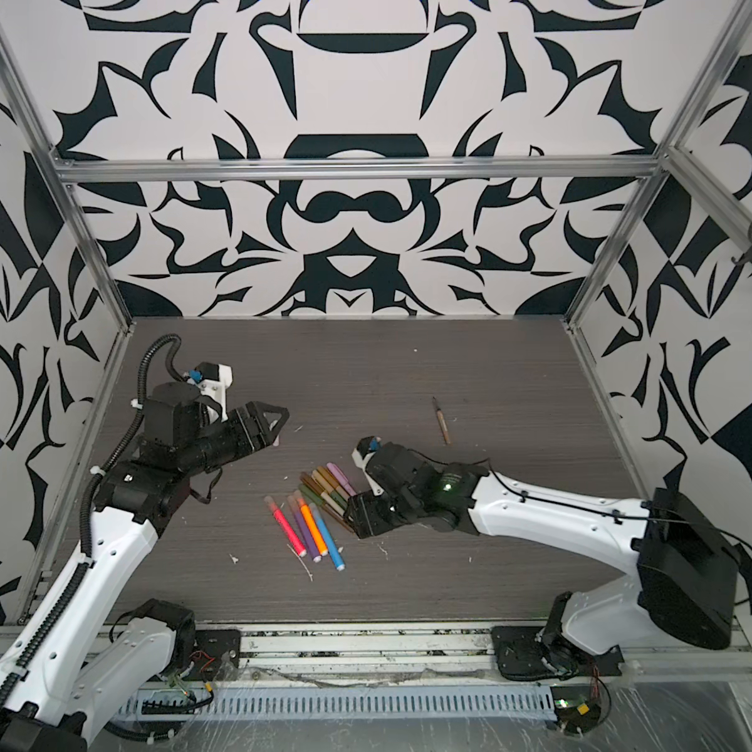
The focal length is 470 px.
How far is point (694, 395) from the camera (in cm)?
87.1
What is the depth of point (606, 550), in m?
0.47
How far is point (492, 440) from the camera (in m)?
1.01
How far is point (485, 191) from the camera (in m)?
1.01
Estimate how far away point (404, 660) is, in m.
0.75
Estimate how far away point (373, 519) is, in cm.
72.2
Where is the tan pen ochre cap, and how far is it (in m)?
(442, 419), 1.030 m
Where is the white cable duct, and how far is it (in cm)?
(338, 701), 71.3 cm
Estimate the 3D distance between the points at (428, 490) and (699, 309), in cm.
64.1
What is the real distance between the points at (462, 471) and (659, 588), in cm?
23.1
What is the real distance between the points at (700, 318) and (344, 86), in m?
0.76
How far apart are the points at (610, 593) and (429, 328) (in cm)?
78.4
